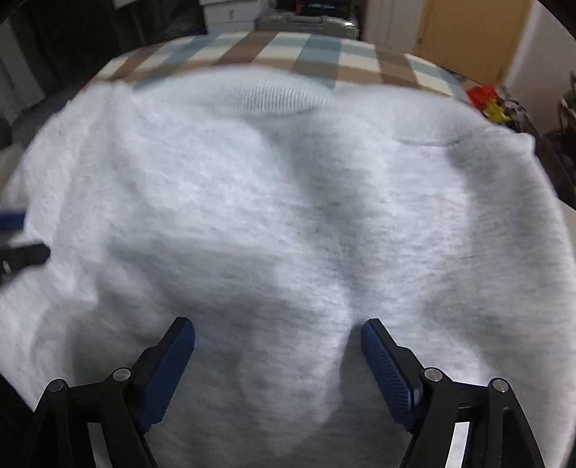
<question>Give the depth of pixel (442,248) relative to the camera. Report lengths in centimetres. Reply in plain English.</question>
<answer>The camera is separated from pixel (442,248) by 12.4 centimetres.</answer>
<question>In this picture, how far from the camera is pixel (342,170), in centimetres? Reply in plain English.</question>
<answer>In this image, the depth of pixel (342,170) is roughly 13.1 centimetres.</answer>
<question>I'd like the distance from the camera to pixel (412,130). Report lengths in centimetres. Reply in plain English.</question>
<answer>Pixel (412,130) lies at roughly 14.2 centimetres from the camera.</answer>
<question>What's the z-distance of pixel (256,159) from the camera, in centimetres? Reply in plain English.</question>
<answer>The camera sees pixel (256,159) at a depth of 13.9 centimetres.</answer>
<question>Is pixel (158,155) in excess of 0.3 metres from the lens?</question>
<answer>Nope.</answer>
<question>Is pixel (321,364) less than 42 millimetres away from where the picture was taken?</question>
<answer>Nope.</answer>
